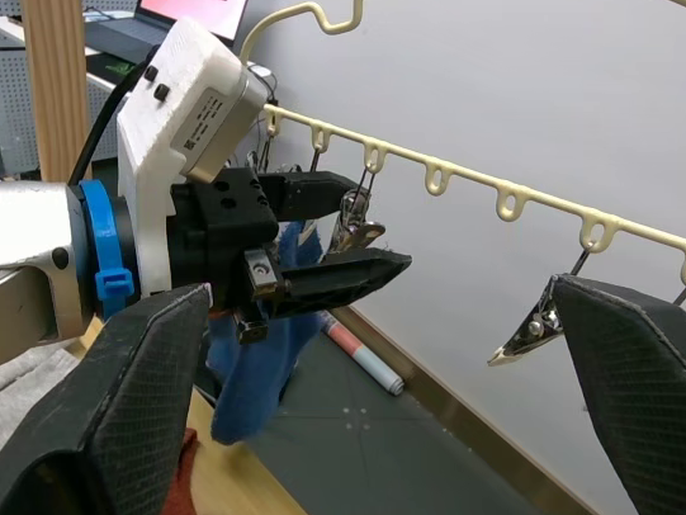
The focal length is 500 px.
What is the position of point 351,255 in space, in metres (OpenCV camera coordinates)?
(0.004, -0.001, 0.239)

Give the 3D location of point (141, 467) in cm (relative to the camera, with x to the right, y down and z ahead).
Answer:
(-2.9, 3.0, 7.1)

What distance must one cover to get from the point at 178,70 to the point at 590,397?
0.16 metres

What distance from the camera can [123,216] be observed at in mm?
189

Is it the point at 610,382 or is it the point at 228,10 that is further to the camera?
the point at 228,10

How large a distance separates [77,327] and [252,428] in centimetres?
18.2

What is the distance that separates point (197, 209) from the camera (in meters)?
0.20

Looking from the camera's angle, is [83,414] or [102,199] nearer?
[83,414]

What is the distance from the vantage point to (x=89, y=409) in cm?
6.3

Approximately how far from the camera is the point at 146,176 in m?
0.17

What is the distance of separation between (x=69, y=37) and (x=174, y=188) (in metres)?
0.35

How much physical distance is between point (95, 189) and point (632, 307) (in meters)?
0.19

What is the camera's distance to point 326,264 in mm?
229

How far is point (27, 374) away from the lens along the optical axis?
0.37m

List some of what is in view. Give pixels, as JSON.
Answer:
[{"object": "limp blue sock", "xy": [250, 358]}]

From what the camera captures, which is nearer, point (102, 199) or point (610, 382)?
point (610, 382)

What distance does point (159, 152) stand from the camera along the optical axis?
168mm

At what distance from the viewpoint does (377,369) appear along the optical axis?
134.8 centimetres
